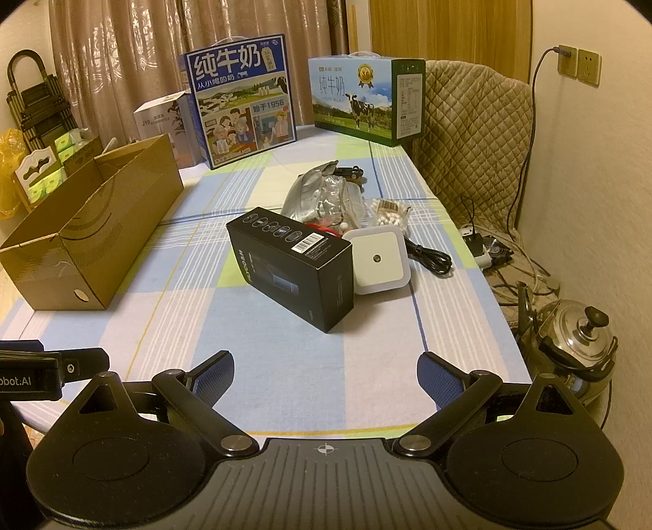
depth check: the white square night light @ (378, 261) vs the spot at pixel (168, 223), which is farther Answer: spot at pixel (168, 223)
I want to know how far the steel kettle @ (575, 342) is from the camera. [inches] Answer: 15.9
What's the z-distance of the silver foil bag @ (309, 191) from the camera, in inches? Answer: 15.7
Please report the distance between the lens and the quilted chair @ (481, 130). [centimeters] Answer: 72.1
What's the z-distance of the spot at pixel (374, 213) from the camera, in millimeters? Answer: 424
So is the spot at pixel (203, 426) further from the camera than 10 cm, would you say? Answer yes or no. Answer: No
